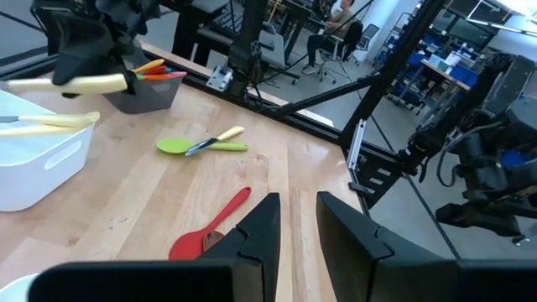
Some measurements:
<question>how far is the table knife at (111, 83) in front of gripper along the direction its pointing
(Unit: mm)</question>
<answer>About 234 millimeters.</answer>
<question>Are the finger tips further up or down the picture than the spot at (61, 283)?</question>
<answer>In the picture, the finger tips appear further up.</answer>
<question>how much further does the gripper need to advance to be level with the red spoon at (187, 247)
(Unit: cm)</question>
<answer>20.6 centimeters.</answer>
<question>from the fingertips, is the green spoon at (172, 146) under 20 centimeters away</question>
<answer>Nope.</answer>
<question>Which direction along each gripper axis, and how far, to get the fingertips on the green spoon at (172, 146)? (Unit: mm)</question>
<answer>The TCP reaches the green spoon at (172, 146) after a tool-frame translation of 195 millimeters to the left, 104 millimeters down and 383 millimeters forward.</answer>
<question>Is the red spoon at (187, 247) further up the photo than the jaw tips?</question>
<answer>Nope.</answer>
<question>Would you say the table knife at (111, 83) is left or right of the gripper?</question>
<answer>Hmm, left.</answer>
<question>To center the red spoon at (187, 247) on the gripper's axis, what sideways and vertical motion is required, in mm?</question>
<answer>To line the gripper up with the red spoon at (187, 247) in its own frame, it should move 124 millimeters to the left and 191 millimeters down.</answer>
